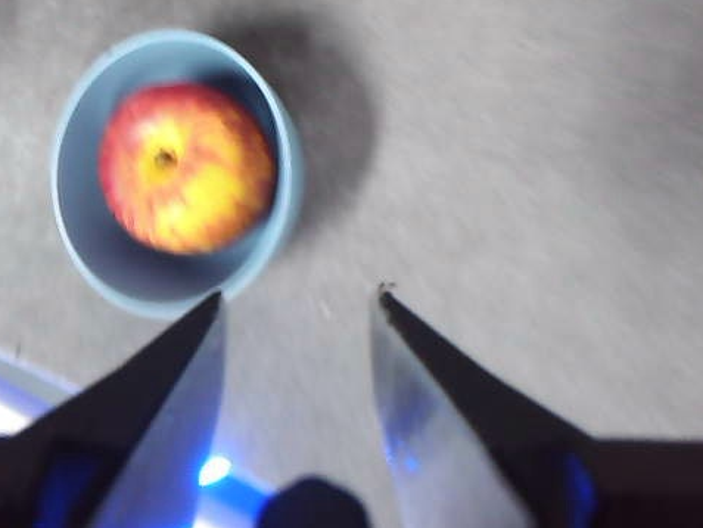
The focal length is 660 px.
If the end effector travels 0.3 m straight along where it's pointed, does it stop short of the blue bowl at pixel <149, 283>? no
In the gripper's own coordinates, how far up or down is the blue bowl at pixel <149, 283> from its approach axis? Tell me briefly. The gripper should go 0.083 m down.
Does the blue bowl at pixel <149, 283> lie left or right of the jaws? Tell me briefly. My answer: left.
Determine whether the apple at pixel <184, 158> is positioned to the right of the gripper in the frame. no
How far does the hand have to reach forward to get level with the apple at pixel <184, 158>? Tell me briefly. 0.145 m from the fingertips.
